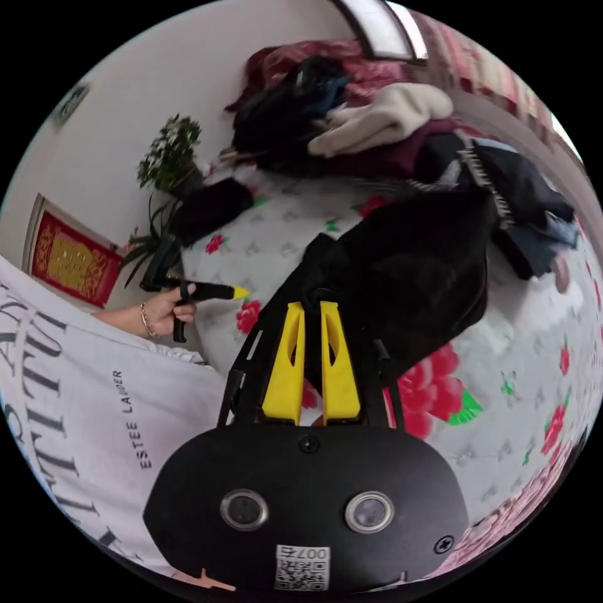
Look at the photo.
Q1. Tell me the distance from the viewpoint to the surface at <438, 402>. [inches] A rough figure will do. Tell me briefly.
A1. About 8 inches from the camera.

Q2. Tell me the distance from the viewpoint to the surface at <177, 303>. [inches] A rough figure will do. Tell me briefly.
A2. About 11 inches from the camera.

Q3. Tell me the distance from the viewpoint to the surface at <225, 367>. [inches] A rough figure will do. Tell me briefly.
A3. About 15 inches from the camera.

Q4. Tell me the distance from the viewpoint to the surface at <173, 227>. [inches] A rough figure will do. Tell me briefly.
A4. About 20 inches from the camera.

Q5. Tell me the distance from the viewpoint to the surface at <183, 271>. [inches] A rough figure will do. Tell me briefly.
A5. About 22 inches from the camera.

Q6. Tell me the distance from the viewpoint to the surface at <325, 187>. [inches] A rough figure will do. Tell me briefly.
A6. About 17 inches from the camera.

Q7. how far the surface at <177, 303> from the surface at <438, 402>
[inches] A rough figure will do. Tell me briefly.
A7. Just about 19 inches.

